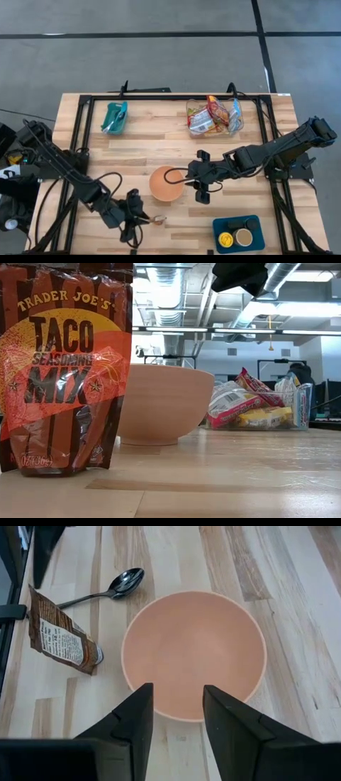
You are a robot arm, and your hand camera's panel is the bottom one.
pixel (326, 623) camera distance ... 324 millimeters
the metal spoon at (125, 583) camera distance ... 346 millimeters
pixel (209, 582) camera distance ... 365 millimeters
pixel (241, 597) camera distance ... 349 millimeters
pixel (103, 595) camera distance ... 365 millimeters
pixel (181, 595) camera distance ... 271 millimeters
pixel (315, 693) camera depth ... 289 millimeters
